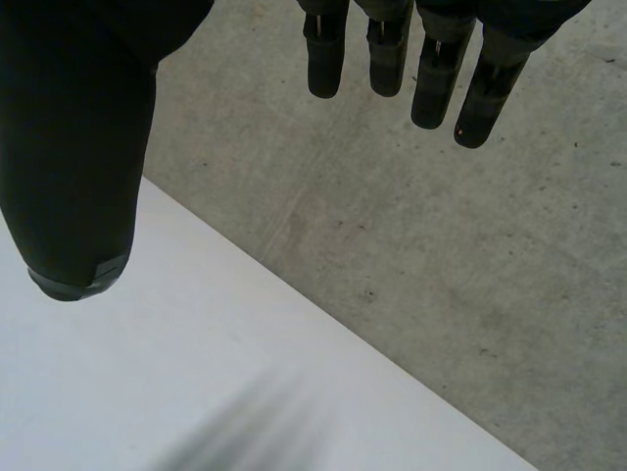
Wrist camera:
(1) Depth-wise, which is further back, point column 276, row 222 or the concrete wall located at column 470, row 276?
Solution: point column 276, row 222
(2) Estimate depth: point column 181, row 159. Use centimetres. Round it.
Solution: 81 centimeters
(3) What depth does the camera see point column 174, row 377 at, in centimetres? Round it.
Solution: 36 centimeters
(4) what depth is point column 223, row 225 at
Use centimetres. Round it.
Solution: 78 centimeters
(5) How far is point column 296, row 226 from me, looking through this camera, in centimetres? Round it.
Solution: 73 centimeters
